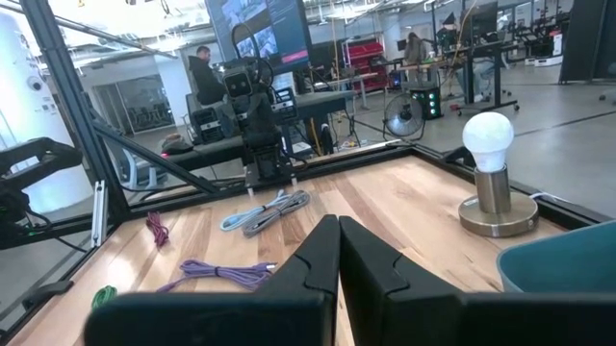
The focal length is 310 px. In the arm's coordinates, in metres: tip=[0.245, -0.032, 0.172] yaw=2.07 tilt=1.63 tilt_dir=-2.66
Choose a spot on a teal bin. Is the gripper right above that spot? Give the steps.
Teal bin: at (563, 263)
Spot straight below the gripper: below the image
Offset right in the image ≈ 0.189 m
Offset up in the image ≈ 0.134 m
Image right, in the arm's axes = (cos(yaw), sin(yaw)) = (cos(2.07), sin(2.07)) = (-0.479, 0.878)
Image up, in the arm's axes = (-sin(yaw), cos(yaw)) = (-0.878, -0.479)
Move = offset right × image right + offset up × image up = 0.189 × (-0.479, 0.878) + 0.134 × (-0.878, -0.479) = (-0.208, 0.102) m
Target = tip + move = (0.245, -0.032) + (-0.208, 0.102) = (0.037, 0.070) m
Distance to move = √((-0.208)² + 0.102²) = 0.232 m
Lined up (within 0.02 m)? 0.232 ≥ 0.02, so no
